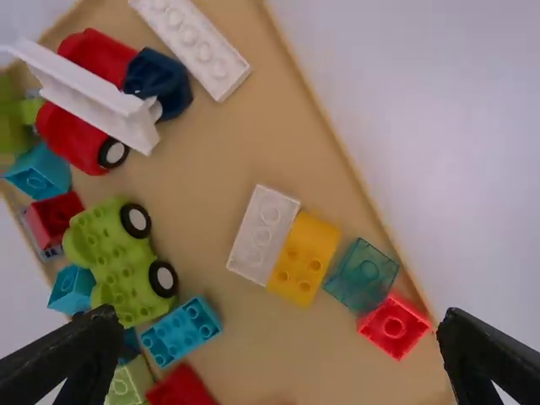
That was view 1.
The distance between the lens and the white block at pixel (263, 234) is 22.5 cm.
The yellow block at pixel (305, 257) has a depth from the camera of 21.0 cm.
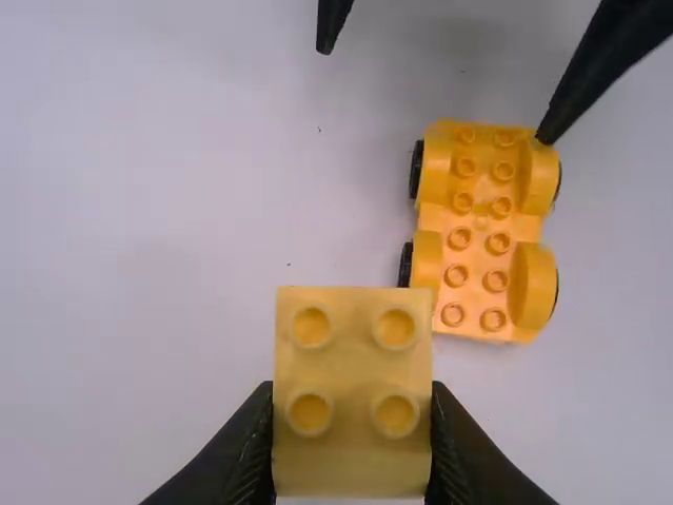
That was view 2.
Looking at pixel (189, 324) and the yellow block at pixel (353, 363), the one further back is pixel (189, 324).
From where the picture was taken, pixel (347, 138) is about 20.9 cm away.
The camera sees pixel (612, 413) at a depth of 17.1 cm.
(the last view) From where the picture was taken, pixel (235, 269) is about 19.7 cm away.
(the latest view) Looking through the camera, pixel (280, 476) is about 8.3 cm away.
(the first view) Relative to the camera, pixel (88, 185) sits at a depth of 26.9 cm.
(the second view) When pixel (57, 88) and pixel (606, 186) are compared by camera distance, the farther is pixel (57, 88).
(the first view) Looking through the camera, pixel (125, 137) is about 21.8 cm away.
